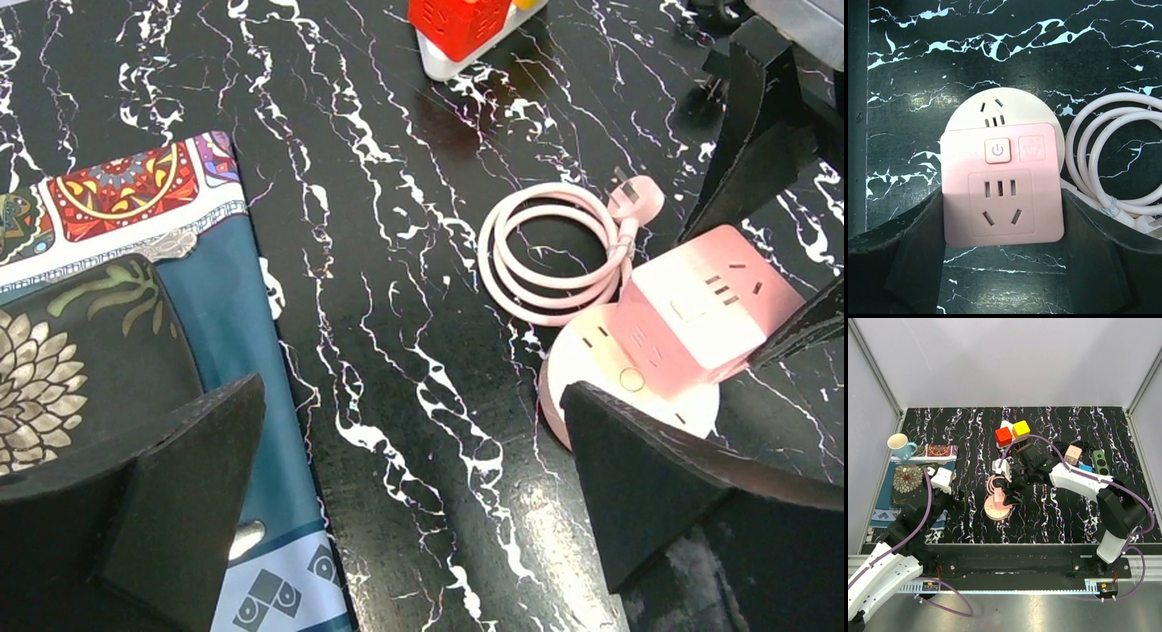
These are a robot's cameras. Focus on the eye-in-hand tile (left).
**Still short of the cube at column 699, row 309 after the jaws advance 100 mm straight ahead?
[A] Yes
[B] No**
B

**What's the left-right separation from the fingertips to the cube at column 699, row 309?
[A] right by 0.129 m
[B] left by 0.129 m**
A

